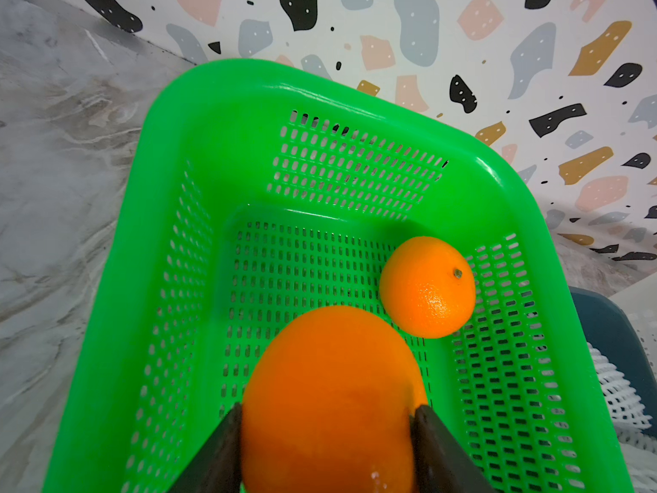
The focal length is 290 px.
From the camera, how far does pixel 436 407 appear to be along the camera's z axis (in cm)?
22.7

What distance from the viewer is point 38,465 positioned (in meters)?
0.140

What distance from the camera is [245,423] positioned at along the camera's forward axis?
8.0 centimetres

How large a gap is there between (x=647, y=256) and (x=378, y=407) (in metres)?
0.597

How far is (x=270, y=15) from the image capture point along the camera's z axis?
9.82 inches

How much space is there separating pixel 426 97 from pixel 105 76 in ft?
0.917

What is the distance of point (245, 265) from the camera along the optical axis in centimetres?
21.5

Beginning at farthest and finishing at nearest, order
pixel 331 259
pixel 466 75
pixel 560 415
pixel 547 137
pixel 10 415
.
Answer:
1. pixel 547 137
2. pixel 466 75
3. pixel 331 259
4. pixel 560 415
5. pixel 10 415

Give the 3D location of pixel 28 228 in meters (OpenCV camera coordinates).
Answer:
(-0.187, -0.010, 0.177)

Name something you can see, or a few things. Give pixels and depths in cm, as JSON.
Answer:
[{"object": "green basket", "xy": [231, 82], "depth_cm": 15.3}]

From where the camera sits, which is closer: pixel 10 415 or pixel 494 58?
pixel 10 415

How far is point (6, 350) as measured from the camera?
15.2 cm

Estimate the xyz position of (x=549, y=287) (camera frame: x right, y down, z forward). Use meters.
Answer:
(0.147, 0.026, 0.192)

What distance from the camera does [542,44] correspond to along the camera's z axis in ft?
0.788

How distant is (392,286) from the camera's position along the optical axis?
0.217 metres

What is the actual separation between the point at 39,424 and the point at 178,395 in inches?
3.04

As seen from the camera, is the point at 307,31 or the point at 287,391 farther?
the point at 307,31

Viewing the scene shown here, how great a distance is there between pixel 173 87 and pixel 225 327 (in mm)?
133
